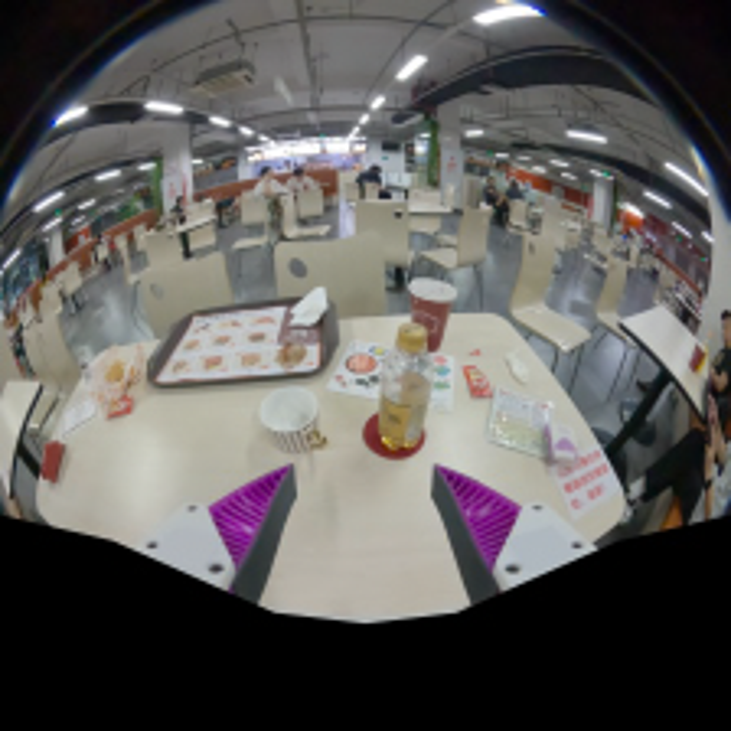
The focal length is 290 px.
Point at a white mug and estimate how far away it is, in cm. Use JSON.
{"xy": [292, 416], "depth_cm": 35.7}
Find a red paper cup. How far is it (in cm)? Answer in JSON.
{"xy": [432, 301], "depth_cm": 46.6}
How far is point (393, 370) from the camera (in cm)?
30.0
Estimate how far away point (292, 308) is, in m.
0.67
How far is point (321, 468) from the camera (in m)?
0.35
